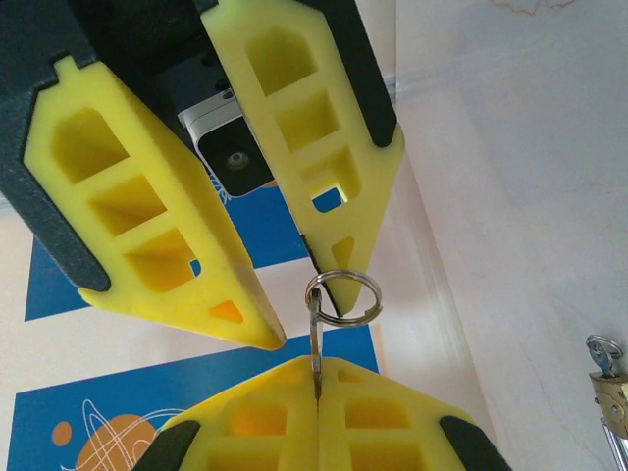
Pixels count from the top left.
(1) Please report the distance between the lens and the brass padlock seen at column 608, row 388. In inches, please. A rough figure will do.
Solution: 7 in
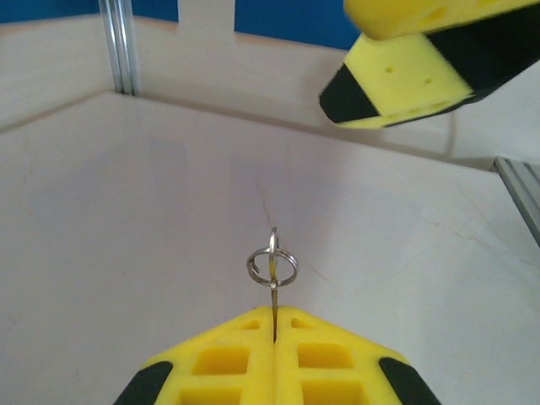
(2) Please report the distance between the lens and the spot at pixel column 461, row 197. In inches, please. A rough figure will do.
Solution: 17 in
